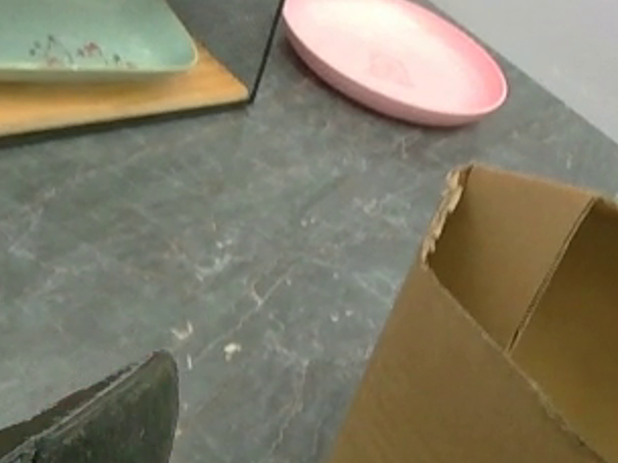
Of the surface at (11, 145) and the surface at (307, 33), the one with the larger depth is the surface at (307, 33).
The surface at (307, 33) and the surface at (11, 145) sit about 0.284 m from each other.
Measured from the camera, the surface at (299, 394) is 0.380 m away.
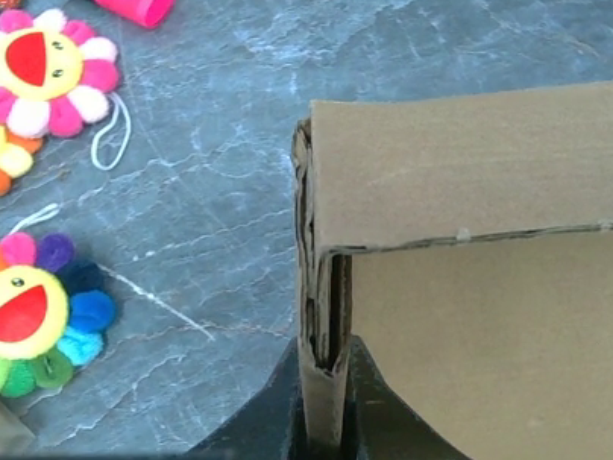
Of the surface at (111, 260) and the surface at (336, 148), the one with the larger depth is the surface at (111, 260).
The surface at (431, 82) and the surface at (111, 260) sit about 0.174 m from each other.
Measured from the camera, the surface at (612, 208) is 0.081 m away.
